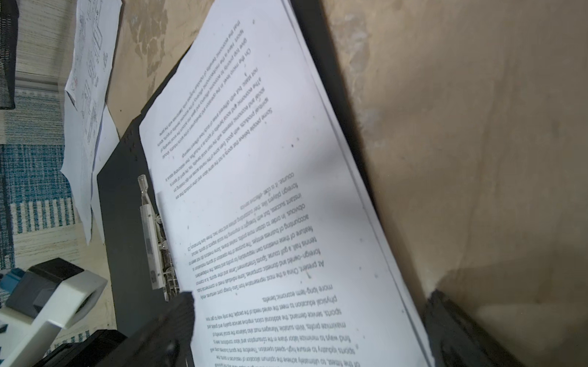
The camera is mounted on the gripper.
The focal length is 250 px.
Report the depth value at the spot at pixel <136, 339>. No need to be exact. Say it as you would aloud.
Eight centimetres.
Work out how far the spot at pixel <209, 315> is from the camera's viewpoint. No need to be exact. Say it as you would aloud.
Twenty-one centimetres.
I want to know how far the spot at pixel <231, 148> is from the camera. No need to be exact. Say it as you would aloud.
Seventeen centimetres.
Is the spot at pixel <266, 281> nearer the camera than the spot at pixel <202, 60> is? Return a boolean.
True
Find the distance between the spot at pixel <405, 170> and the camera. No need to be exact. Say it as you would aloud.
Ten centimetres.
Report the depth value at the spot at pixel <61, 274>. No need to be exact. Say it as you would aloud.
Eighteen centimetres.
